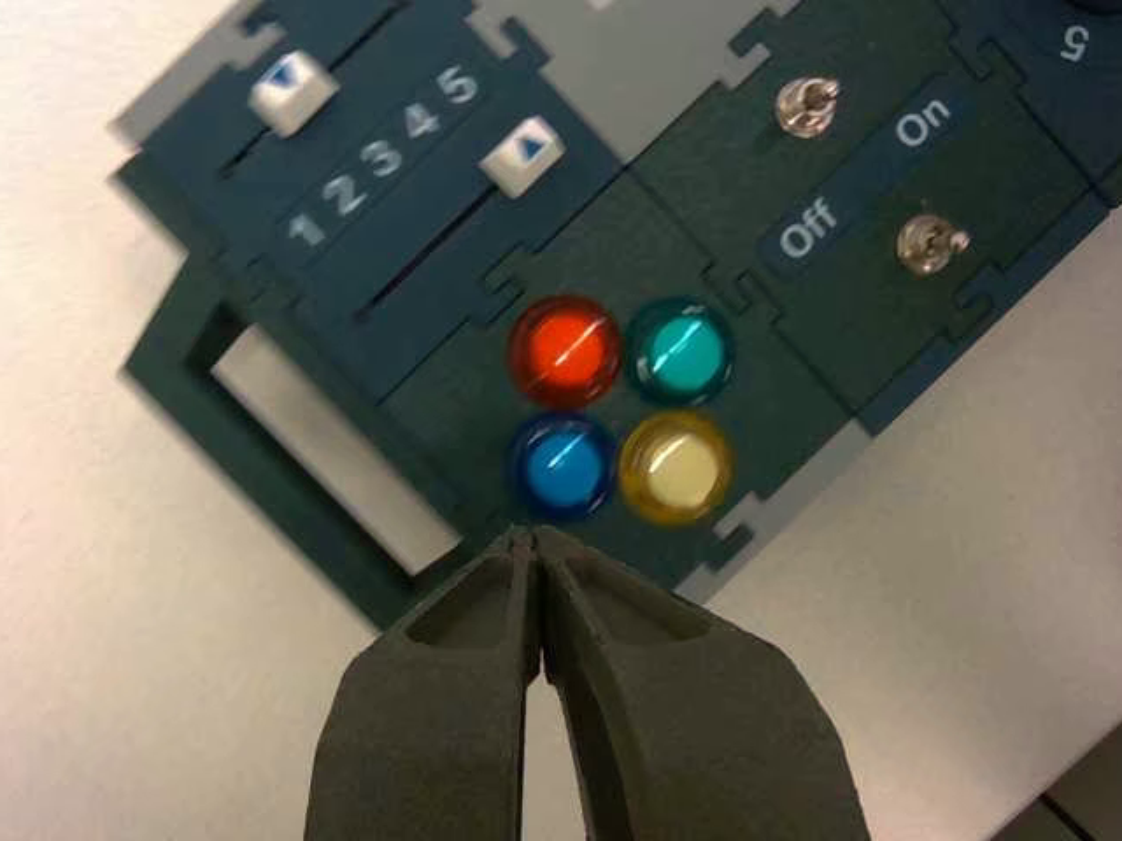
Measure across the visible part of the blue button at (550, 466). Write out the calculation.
True span ≈ 2.8 cm
Edges: (512, 466), (612, 466)
Span in the image = 612 − 512 = 100 px
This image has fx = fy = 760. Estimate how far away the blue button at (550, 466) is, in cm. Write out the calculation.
Distance from the camera = focal length × true span / span in the image = 760 × 2.8 / 100 = 21.3 cm
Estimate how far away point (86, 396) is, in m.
0.30
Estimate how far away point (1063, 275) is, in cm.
31.3
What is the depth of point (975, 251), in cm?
22.3
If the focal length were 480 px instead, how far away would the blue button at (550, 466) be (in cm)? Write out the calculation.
Distance from the camera = focal length × true span / span in the image = 480 × 2.8 / 100 = 13.4 cm
